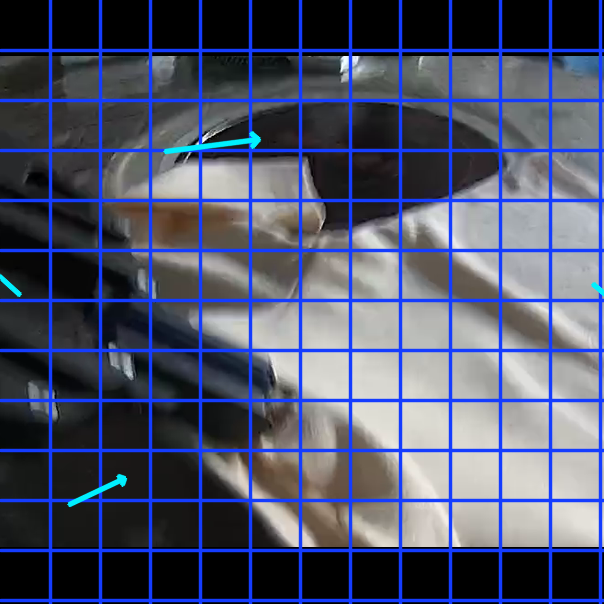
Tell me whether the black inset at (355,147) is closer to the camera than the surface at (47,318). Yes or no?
No
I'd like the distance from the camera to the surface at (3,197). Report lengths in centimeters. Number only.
20.5
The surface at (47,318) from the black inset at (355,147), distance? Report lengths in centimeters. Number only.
35.6
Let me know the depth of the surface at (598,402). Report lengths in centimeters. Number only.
25.6
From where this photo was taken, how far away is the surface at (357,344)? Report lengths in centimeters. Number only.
29.0
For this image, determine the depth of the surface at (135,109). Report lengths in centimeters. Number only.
60.5
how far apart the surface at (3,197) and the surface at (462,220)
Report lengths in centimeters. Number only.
25.7
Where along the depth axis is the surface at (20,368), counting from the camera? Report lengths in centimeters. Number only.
16.0
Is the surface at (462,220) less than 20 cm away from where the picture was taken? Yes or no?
No
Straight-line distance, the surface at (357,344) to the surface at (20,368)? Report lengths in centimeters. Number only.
16.0
